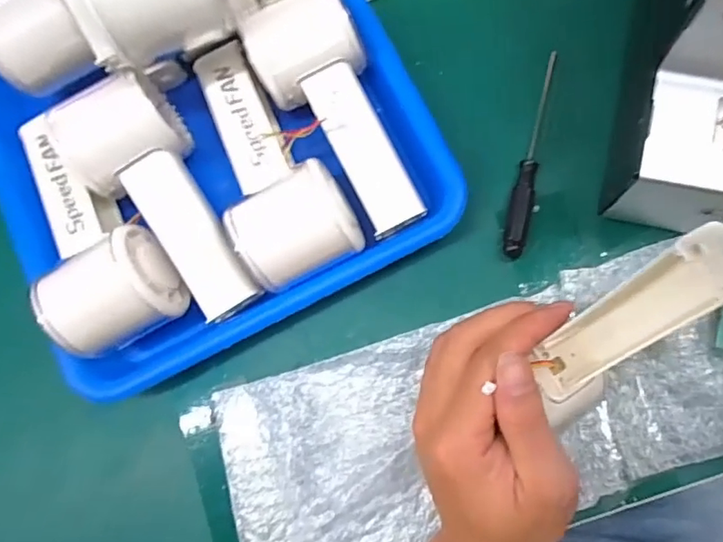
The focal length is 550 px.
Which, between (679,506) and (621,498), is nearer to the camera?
(621,498)

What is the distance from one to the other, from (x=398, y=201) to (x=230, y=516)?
0.209 meters

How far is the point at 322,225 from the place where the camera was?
1.027 feet

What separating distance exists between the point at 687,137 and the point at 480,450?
0.175 metres

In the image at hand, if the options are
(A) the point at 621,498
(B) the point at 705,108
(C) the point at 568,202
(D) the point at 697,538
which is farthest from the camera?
(D) the point at 697,538

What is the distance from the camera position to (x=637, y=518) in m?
0.409

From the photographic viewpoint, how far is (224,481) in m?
0.335

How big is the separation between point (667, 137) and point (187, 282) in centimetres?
26.7

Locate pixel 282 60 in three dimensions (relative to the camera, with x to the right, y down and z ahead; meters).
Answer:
(-0.043, -0.118, 0.317)

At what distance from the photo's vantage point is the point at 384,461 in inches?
12.33

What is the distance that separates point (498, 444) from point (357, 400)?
0.110 metres

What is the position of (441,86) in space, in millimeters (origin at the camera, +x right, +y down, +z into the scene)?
(53, -120, 354)

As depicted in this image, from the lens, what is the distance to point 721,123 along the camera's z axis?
23.8 cm

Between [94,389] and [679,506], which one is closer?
[94,389]

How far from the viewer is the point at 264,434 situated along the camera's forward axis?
33.4cm

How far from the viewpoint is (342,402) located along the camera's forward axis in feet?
1.079

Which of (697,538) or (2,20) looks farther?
(697,538)

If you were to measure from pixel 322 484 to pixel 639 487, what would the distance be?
18.1cm

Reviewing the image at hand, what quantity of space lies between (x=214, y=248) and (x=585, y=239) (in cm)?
21.8

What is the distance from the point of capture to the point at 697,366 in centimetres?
28.9

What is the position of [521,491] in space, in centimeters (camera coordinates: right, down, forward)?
(6.9, 9.5, 22.9)

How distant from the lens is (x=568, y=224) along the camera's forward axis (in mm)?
323

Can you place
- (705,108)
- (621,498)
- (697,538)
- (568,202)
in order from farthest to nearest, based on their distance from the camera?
(697,538) → (568,202) → (621,498) → (705,108)
